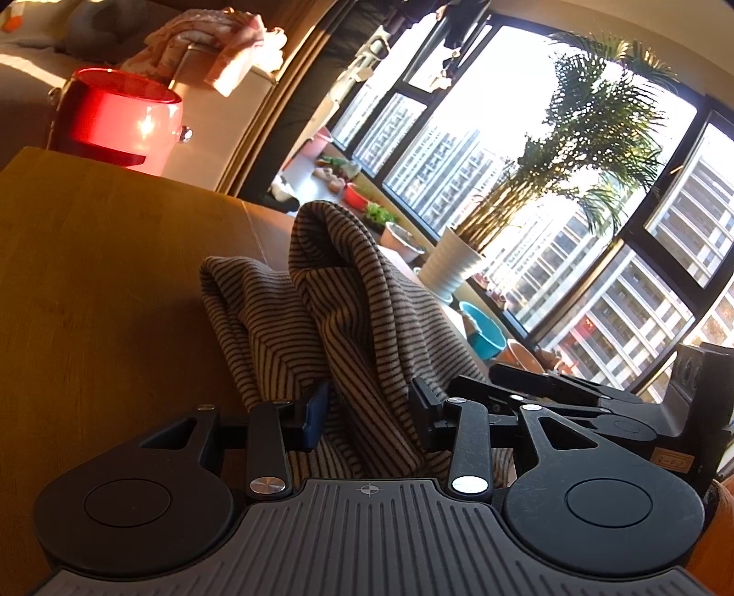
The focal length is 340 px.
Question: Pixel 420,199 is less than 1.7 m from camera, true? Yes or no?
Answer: no

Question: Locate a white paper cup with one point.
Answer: white paper cup not visible

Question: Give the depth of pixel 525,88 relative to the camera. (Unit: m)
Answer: 2.11

